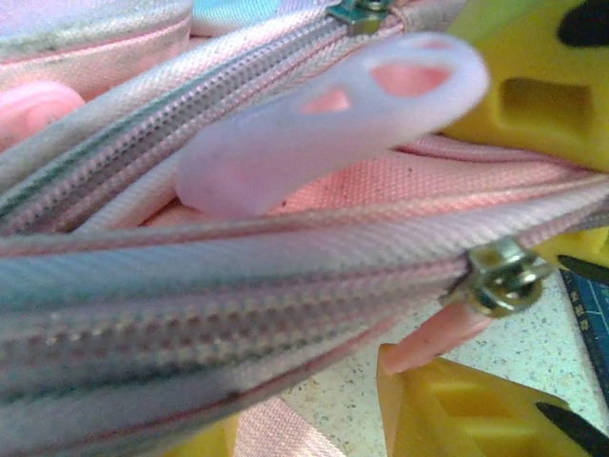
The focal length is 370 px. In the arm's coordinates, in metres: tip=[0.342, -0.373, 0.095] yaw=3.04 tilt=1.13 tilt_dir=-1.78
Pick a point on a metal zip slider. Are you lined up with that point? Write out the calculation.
Metal zip slider: pixel (500, 276)
Where the gripper would land if lowered straight down: (309, 364)
Offset right in the image ≈ 0.010 m
Offset up in the image ≈ -0.006 m (measured parallel to the ground, though from here the point appears above the landing spot)
Image right, in the arm's axes = (cos(yaw), sin(yaw)) = (cos(3.04), sin(3.04)) = (-0.995, 0.101)
Image up, in the arm's axes = (-sin(yaw), cos(yaw)) = (-0.101, -0.995)
Move = offset right × image right + offset up × image up = 0.010 × (-0.995, 0.101) + (-0.006) × (-0.101, -0.995) = (-0.009, 0.007) m
New position = tip + move = (0.342, -0.373) + (-0.009, 0.007) = (0.333, -0.366) m
Distance to move = √((-0.009)² + 0.007²) = 0.011 m
Lined up (within 0.02 m)? 0.011 < 0.02, so yes
